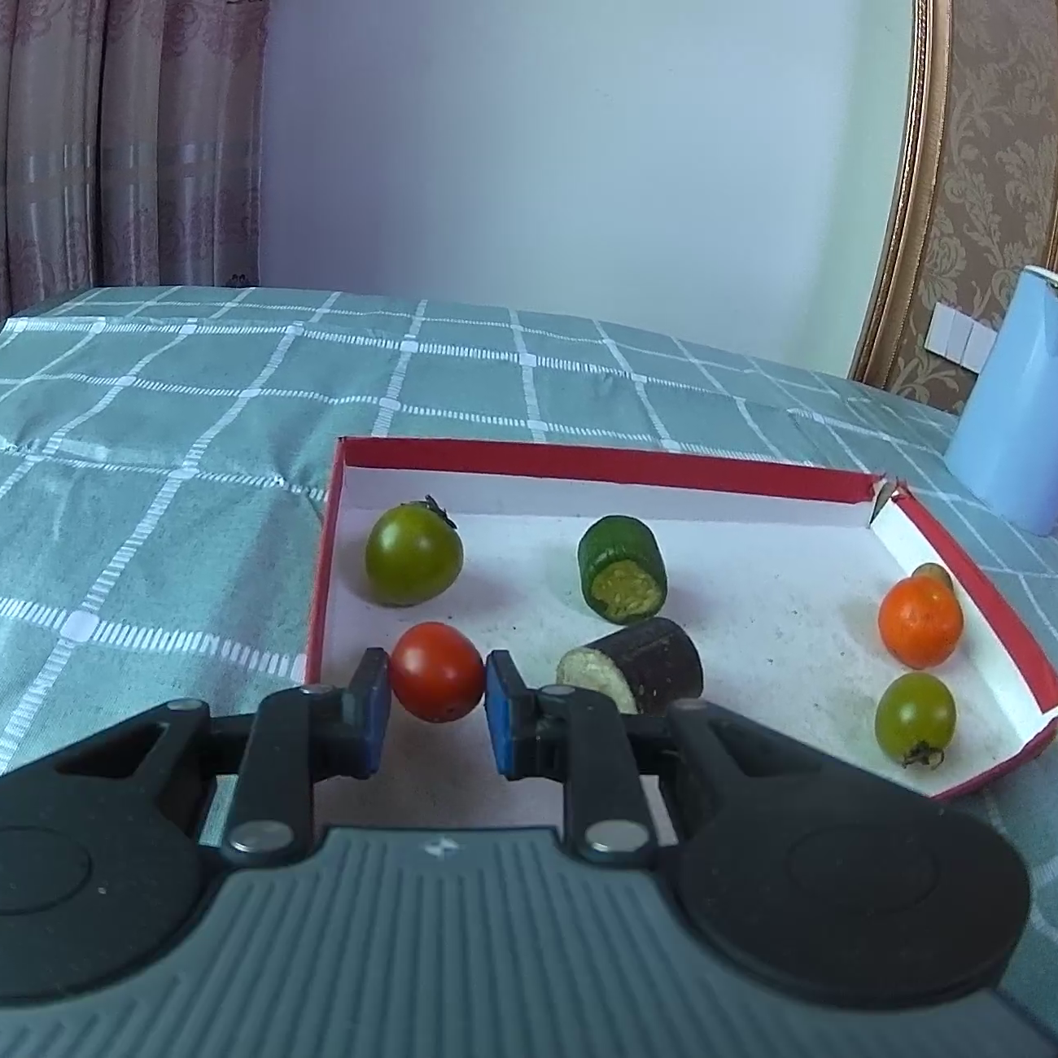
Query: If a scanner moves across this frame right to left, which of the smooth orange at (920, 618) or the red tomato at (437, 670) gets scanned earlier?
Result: the smooth orange
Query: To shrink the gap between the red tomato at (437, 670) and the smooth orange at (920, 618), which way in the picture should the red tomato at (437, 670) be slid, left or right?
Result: right
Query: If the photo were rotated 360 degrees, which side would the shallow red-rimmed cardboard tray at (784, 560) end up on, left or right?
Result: right
